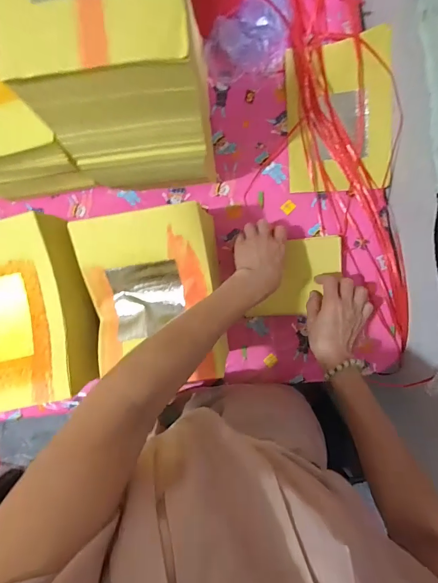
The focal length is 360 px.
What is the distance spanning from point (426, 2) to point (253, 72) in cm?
24.3

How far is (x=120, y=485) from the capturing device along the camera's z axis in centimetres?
24.6

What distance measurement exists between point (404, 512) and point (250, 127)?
1.888ft

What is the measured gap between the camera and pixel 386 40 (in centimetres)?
54.3

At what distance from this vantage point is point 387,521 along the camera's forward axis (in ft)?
1.30

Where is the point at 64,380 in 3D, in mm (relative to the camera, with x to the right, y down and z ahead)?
(-186, 107, 432)

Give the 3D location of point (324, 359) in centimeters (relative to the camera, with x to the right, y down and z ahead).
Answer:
(14.7, 9.4, 49.8)

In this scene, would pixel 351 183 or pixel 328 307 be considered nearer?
pixel 328 307

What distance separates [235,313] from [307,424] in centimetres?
21.2

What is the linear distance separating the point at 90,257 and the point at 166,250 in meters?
0.10

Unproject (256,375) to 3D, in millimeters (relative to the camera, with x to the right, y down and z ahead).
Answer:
(63, 143, 613)

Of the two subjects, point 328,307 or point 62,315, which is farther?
point 328,307

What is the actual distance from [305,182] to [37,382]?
1.614ft

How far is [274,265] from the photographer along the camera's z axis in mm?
476

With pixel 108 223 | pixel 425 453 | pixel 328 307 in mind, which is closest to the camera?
pixel 108 223

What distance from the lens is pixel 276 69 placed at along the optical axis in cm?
58.5

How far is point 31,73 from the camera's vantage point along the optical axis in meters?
0.30

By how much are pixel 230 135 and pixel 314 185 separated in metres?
0.17

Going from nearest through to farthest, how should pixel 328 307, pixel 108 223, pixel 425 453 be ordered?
pixel 108 223, pixel 328 307, pixel 425 453

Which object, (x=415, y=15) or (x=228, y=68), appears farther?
(x=228, y=68)

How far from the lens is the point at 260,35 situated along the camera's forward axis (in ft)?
1.77

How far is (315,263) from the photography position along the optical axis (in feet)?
1.88

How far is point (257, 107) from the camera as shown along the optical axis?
1.976 feet
